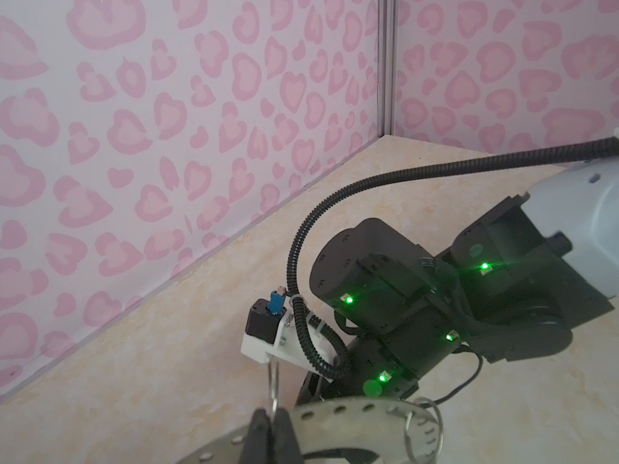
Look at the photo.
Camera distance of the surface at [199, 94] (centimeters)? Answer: About 52.7 cm
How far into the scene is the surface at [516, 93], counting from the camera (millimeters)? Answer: About 732 mm
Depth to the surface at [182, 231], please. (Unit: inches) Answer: About 22.6 in
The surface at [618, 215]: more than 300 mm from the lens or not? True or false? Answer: False
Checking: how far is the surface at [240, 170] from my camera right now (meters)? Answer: About 0.631 m
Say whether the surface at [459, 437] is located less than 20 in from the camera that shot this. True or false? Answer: True
